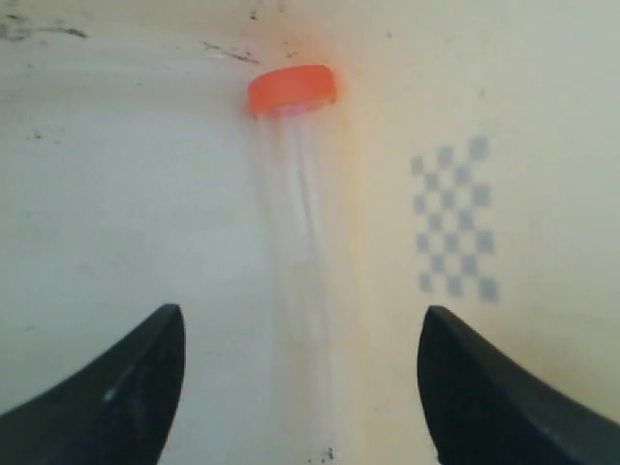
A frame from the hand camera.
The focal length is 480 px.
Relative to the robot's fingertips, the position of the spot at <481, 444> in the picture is lower.
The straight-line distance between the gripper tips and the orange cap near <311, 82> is 10.8 cm.
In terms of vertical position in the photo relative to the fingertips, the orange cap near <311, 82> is further up.
